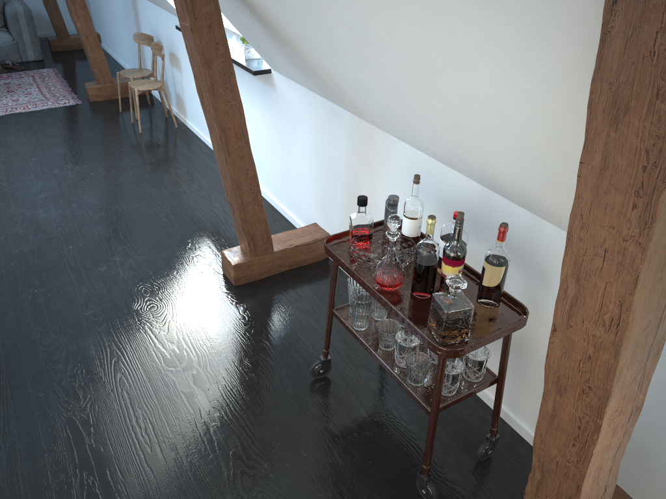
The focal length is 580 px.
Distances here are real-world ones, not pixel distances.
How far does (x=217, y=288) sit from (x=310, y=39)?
1.51m

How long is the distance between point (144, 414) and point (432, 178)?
1.58m

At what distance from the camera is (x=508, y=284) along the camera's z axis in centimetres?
222

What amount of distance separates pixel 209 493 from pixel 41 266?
1898 mm

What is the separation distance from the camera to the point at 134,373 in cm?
264

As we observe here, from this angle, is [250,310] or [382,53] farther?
[250,310]

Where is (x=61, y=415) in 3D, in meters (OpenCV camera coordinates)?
(-1.14, 0.70, 2.42)

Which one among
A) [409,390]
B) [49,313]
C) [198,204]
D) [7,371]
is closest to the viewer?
[409,390]

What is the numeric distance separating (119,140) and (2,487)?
134 inches

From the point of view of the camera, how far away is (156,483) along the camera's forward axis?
7.09 feet

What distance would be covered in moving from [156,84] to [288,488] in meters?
3.96

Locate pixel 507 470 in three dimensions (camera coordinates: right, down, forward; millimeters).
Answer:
(679, 861, 2242)

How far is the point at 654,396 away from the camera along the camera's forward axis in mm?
1798

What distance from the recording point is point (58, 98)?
5810mm

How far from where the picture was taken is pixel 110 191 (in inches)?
163

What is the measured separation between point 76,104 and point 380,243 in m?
4.63

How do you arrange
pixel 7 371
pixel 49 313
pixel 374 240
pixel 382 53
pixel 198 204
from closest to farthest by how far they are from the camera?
pixel 382 53
pixel 374 240
pixel 7 371
pixel 49 313
pixel 198 204

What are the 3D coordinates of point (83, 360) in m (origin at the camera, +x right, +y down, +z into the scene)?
(-1.17, 0.52, 2.70)

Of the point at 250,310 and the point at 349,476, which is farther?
the point at 250,310

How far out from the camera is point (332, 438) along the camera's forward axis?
2356 mm

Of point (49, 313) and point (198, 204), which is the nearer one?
point (49, 313)

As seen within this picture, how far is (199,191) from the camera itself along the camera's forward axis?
417cm

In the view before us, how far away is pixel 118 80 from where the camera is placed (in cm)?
536
